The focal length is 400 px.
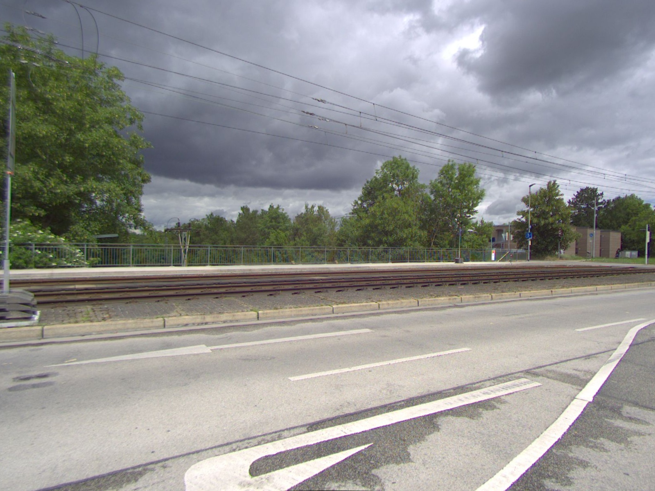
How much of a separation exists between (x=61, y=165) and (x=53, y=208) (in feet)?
7.92

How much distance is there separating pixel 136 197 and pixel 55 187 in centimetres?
459

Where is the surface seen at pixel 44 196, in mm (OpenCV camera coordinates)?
(-14676, -2455, 21117)

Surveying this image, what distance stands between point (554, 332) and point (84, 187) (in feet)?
77.1

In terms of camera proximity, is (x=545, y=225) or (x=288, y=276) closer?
(x=288, y=276)

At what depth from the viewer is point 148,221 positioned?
26413mm

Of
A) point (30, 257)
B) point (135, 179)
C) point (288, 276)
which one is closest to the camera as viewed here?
point (288, 276)

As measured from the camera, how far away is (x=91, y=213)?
22.9m

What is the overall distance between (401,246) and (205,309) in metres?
26.7

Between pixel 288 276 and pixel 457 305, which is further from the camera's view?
pixel 288 276

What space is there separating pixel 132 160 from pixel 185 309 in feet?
67.6

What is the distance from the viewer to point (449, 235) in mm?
40414

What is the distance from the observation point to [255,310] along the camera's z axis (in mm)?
8374

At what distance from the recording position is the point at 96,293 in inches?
396

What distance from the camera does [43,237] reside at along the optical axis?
65.0 feet

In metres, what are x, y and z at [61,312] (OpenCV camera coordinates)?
(-4.78, 1.17, 7.31)

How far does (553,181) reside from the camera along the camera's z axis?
167ft

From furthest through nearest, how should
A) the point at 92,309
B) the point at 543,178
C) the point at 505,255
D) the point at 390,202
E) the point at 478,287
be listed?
the point at 543,178
the point at 505,255
the point at 390,202
the point at 478,287
the point at 92,309

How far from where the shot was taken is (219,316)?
7948mm

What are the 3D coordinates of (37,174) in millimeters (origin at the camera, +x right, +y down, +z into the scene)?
(-14476, -3403, 20373)

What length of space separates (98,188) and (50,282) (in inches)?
479

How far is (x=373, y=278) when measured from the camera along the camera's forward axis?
15270 millimetres

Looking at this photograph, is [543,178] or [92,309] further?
[543,178]
